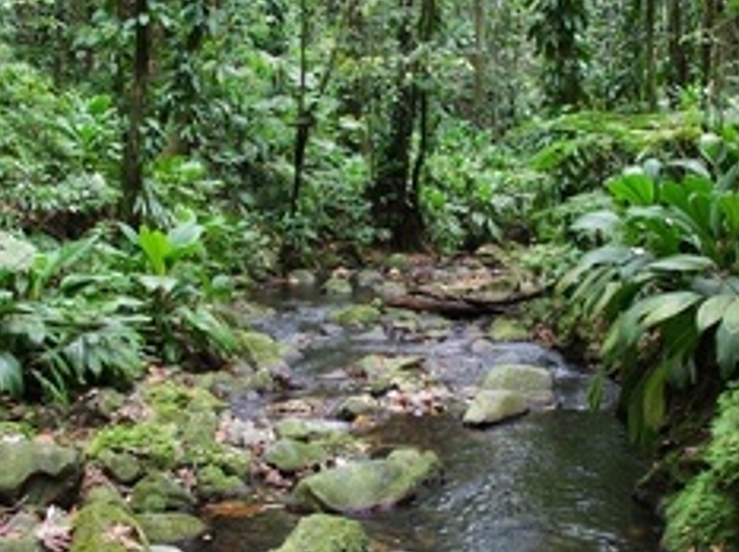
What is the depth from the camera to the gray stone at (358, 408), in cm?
832.8
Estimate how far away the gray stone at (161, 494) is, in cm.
616.4
